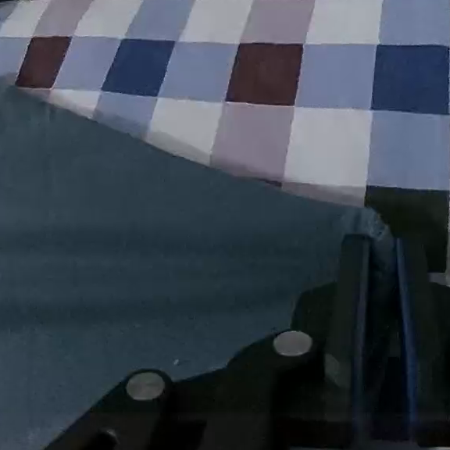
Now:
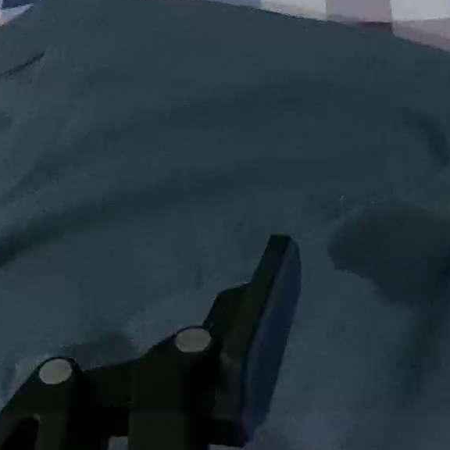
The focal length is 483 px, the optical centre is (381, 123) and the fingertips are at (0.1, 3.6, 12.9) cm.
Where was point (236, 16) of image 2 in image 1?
[115, 144]
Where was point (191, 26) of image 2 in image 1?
[70, 148]
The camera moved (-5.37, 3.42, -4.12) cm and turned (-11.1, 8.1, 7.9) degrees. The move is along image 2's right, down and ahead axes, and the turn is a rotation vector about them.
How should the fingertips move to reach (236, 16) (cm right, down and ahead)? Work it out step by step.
In image 1: (115, 144)
Lens distortion: too large to triangulate
Estimated depth: about 16.4 cm
Right of the camera: about -5.2 cm
Down from the camera: about -3.8 cm
Offset = (right, down, depth) - fingertips = (-5.2, -3.8, 16.4) - (0.1, 3.6, 12.9) = (-5.3, -7.4, 3.5) cm
Is that point where the fingertips would close? no
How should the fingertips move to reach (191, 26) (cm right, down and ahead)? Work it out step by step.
In image 1: (70, 148)
Lens distortion: too large to triangulate
Estimated depth: about 15.9 cm
Right of the camera: about -6.7 cm
Down from the camera: about -3.4 cm
Offset = (right, down, depth) - fingertips = (-6.7, -3.4, 15.9) - (0.1, 3.6, 12.9) = (-6.8, -7.0, 3.0) cm
Is that point where the fingertips would close? no
